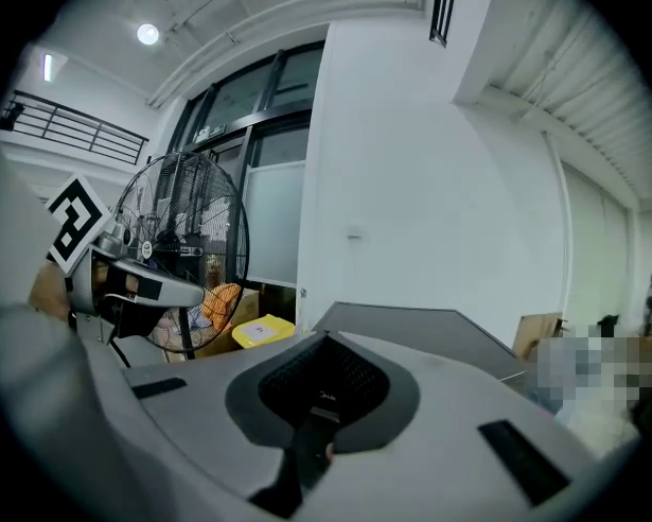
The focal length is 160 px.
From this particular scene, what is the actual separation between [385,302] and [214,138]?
2721 mm

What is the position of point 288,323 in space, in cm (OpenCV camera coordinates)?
(-26.5, 44.4, 109.9)

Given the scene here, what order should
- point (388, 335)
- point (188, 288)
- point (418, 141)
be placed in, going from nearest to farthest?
point (188, 288), point (388, 335), point (418, 141)

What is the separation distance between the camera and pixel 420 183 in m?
0.883

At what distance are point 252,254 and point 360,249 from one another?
114.6 cm

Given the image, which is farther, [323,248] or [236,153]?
[236,153]

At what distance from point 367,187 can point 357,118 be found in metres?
0.604

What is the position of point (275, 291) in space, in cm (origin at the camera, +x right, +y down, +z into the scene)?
(-51.0, 30.5, 156.4)

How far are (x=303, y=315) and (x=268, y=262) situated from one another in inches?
42.58

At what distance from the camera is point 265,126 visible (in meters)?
1.479

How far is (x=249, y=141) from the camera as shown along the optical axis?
1491 millimetres

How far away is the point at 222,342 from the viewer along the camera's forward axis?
953 mm

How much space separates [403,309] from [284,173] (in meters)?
1.560

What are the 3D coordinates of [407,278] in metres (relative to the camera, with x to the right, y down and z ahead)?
(0.505, 0.112, 0.929)

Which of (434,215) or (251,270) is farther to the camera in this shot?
(251,270)

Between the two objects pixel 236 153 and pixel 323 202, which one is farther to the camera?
pixel 236 153

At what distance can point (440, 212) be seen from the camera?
860 mm

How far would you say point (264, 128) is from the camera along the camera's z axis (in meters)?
1.504

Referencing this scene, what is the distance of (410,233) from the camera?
3.002 feet

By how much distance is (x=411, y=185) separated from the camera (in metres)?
0.898

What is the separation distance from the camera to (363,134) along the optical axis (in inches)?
37.67

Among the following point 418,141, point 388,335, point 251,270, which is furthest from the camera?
point 251,270

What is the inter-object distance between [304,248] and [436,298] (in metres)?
0.914
